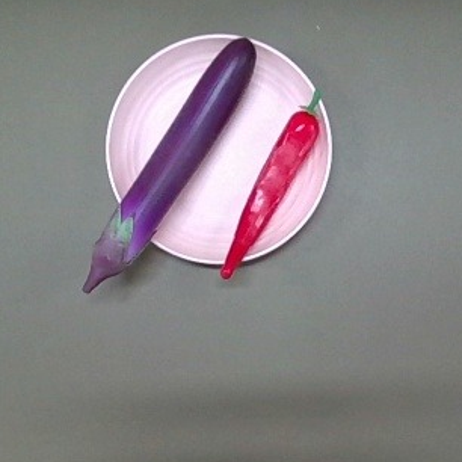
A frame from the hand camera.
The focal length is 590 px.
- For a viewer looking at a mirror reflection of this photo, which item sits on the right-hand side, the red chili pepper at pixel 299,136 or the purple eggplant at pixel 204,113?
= the purple eggplant
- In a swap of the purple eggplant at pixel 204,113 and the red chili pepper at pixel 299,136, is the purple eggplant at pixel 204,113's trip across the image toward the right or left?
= right
